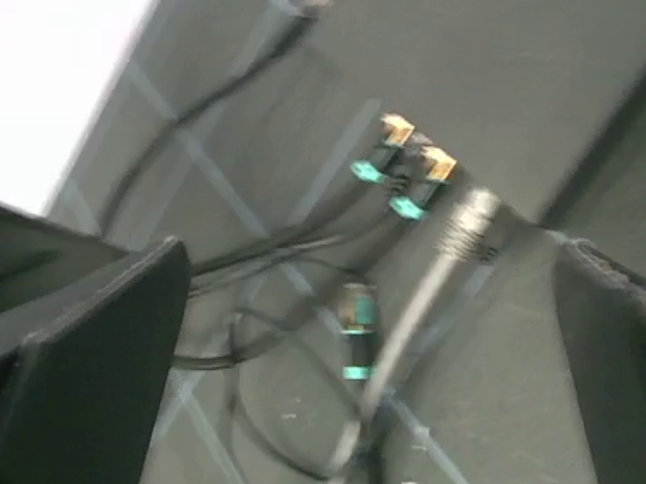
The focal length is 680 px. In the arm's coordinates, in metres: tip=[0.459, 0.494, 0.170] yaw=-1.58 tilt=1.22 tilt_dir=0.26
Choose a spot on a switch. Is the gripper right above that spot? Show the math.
Switch: pixel (550, 50)
Where the gripper would land: (592, 300)
Gap right in the image ~ 0.001 m
Gap up in the image ~ 0.095 m
Image right, in the arm's axes = (cos(yaw), sin(yaw)) = (cos(-1.58), sin(-1.58)) = (-0.009, -1.000)
Image up, in the arm's axes = (-sin(yaw), cos(yaw)) = (1.000, -0.009)
Move = gap right * image right + gap up * image up = 0.001 * (-0.009, -1.000) + 0.095 * (1.000, -0.009) = (0.095, -0.002) m
Target = tip + move = (0.459, 0.494) + (0.095, -0.002) = (0.554, 0.492) m
Length of the move = sqrt(0.095**2 + (-0.002)**2) = 0.095 m
Lined up (within 0.02 m)? 0.095 >= 0.02, so no
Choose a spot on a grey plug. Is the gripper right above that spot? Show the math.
Grey plug: pixel (472, 221)
Where the gripper would land: (592, 300)
Gap right in the image ~ -0.042 m
Gap up in the image ~ 0.034 m
Image right, in the arm's axes = (cos(yaw), sin(yaw)) = (cos(-1.58), sin(-1.58)) = (-0.009, -1.000)
Image up, in the arm's axes = (-sin(yaw), cos(yaw)) = (1.000, -0.009)
Move = gap right * image right + gap up * image up = -0.042 * (-0.009, -1.000) + 0.034 * (1.000, -0.009) = (0.034, 0.042) m
Target = tip + move = (0.459, 0.494) + (0.034, 0.042) = (0.493, 0.536) m
Length of the move = sqrt(0.034**2 + 0.042**2) = 0.054 m
Lined up (within 0.02 m)? 0.054 >= 0.02, so no
